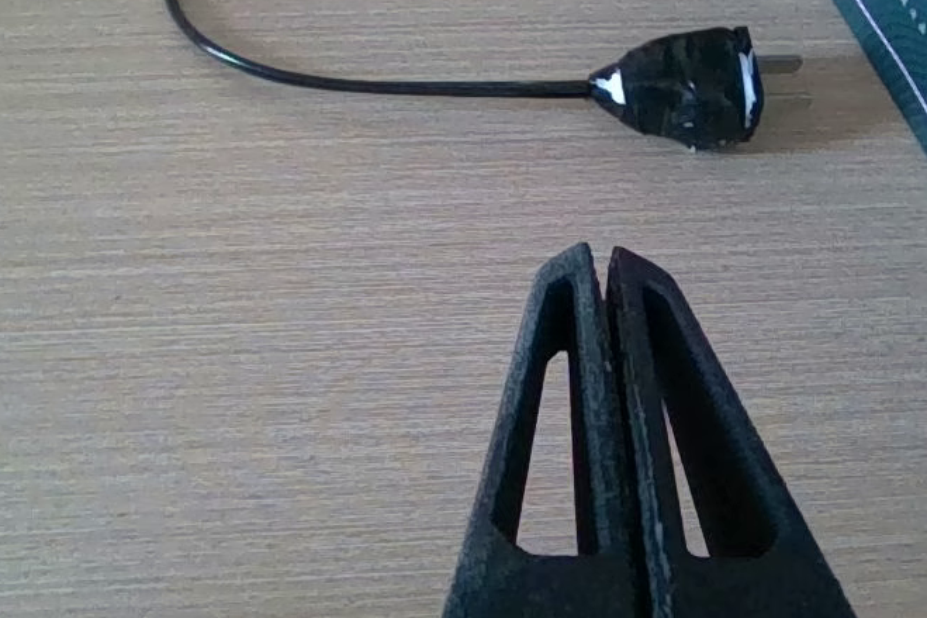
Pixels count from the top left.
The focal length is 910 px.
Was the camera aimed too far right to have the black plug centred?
no
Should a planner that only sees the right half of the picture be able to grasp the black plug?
yes
